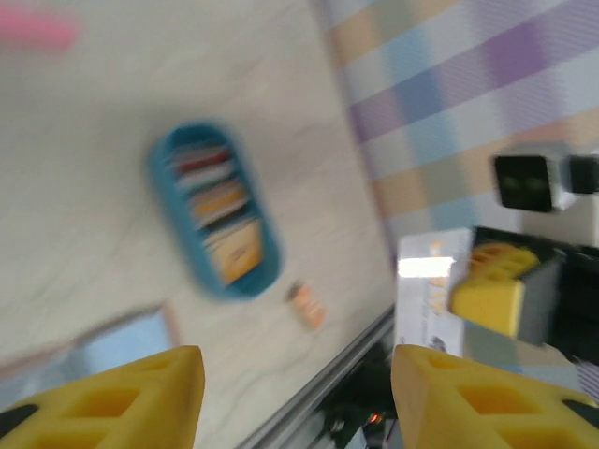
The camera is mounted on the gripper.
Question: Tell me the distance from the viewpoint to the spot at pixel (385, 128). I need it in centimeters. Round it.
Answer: roughly 79 centimeters

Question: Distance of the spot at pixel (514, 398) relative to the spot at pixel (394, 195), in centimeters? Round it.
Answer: roughly 77 centimeters

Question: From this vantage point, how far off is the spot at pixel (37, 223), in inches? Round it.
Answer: roughly 11 inches

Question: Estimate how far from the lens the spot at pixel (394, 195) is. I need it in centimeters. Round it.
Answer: roughly 81 centimeters

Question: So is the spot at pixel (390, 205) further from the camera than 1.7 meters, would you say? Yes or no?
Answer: no

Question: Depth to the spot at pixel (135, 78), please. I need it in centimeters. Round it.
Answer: roughly 38 centimeters

